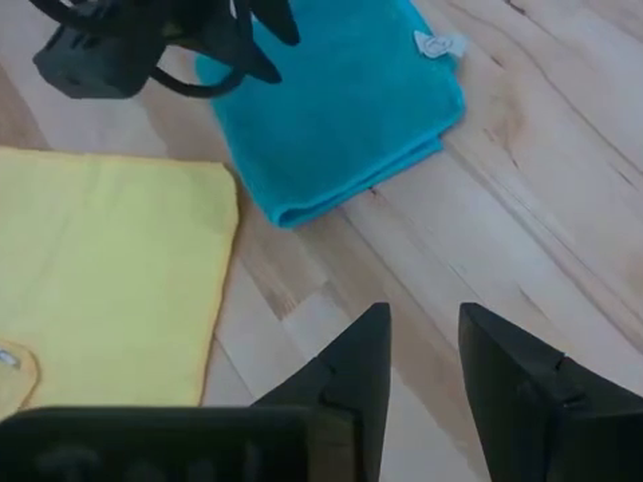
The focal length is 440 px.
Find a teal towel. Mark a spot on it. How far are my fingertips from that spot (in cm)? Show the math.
Where the fingertips would meet: pixel (425, 318), depth ≈ 10.9 cm
Teal towel: pixel (326, 131), depth ≈ 29.6 cm
Ahead = object depth − fingertip depth = 29.6 − 10.9 = 18.7 cm
Right of the fingertips ≈ -5.0 cm
Down from the fingertips ≈ -9.5 cm
Distance = √(ahead² + right² + down²) = √(18.7² + (-5.0)² + (-9.5)²) = 21.6 cm
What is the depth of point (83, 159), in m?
0.360
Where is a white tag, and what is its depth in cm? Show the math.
Location: (440, 46)
Edges: (417, 44), (465, 47)
Span in the image = √((465 − 417)² + (47 − 44)²) = 48 px
Real span ≈ 3.3 cm
Distance = focal length × real span / span in the image = 440 × 3.3 / 48 = 30.2 cm
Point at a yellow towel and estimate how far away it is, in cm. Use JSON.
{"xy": [94, 233], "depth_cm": 34.1}
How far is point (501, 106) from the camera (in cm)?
27.8
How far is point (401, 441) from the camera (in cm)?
25.3
